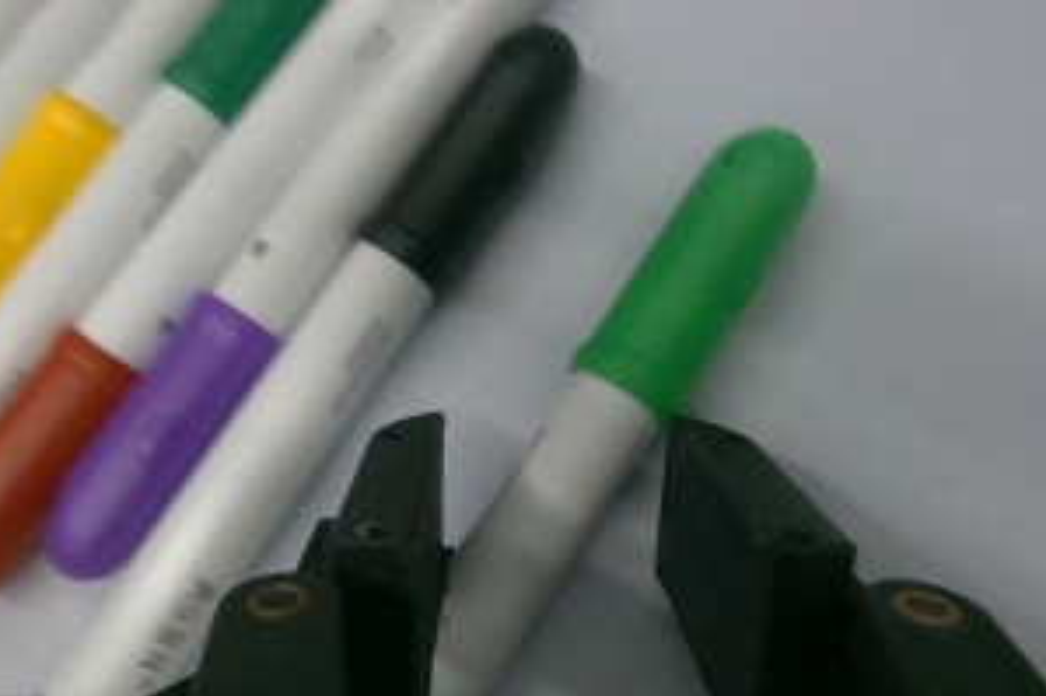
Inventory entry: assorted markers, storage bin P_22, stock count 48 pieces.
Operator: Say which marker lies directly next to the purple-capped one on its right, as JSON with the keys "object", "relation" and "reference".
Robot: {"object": "black-capped marker", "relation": "next to", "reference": "purple-capped marker"}
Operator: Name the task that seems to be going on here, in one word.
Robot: Grasping
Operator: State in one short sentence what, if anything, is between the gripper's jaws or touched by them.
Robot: A white marker with a bright green cap is between the gripper's jaws, and the left jaw appears to touch it.
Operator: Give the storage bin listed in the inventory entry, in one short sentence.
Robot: The storage bin is P_22.
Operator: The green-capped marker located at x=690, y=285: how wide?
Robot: ~0.016 m
